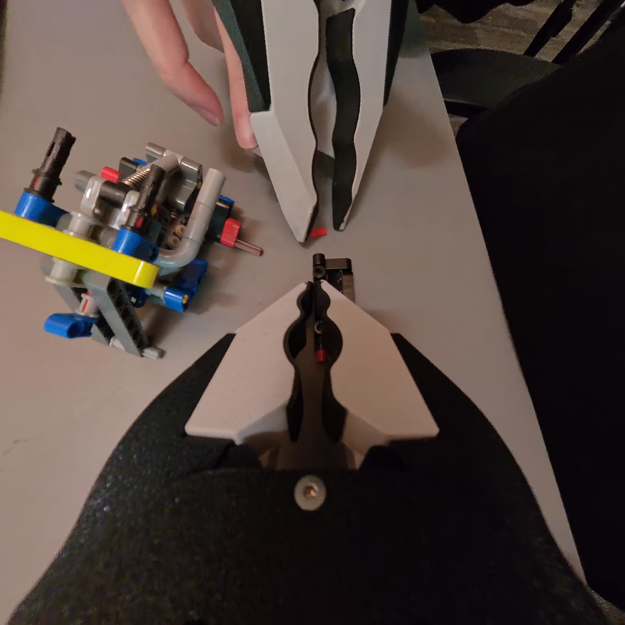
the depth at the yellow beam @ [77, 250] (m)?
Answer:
About 0.084 m from the camera.
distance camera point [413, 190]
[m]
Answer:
Looks like 0.191 m.
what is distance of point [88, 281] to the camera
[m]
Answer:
0.092 m, roughly.
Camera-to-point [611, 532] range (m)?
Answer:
0.132 m.
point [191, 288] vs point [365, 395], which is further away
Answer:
point [191, 288]
